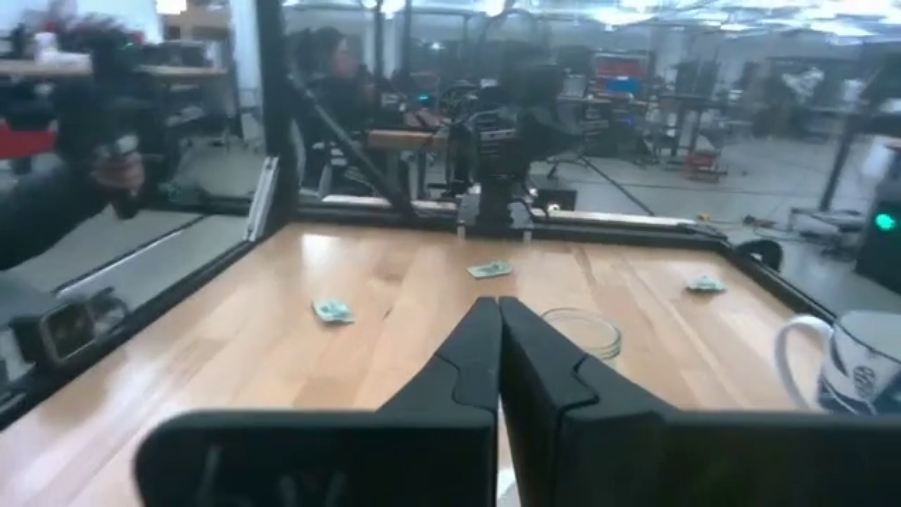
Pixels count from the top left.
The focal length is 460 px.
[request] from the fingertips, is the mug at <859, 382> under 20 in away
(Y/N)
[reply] Y
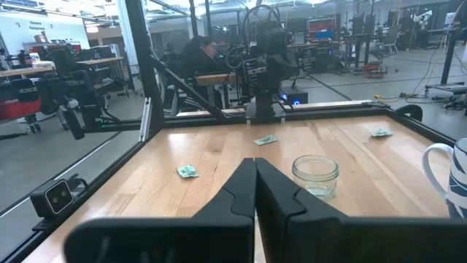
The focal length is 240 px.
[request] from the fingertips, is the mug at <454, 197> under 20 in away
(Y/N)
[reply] Y
